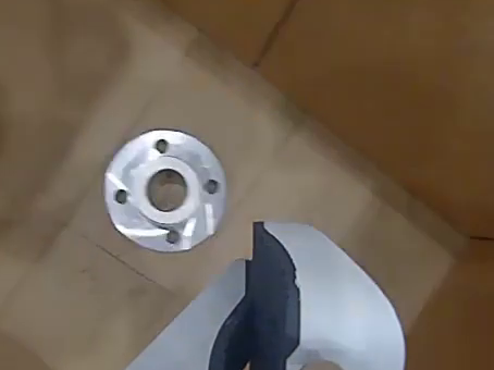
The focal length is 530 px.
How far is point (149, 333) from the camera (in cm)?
25.1
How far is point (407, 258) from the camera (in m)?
0.267
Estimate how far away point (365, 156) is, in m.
0.254
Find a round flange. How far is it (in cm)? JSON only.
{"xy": [164, 185], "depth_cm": 24.1}
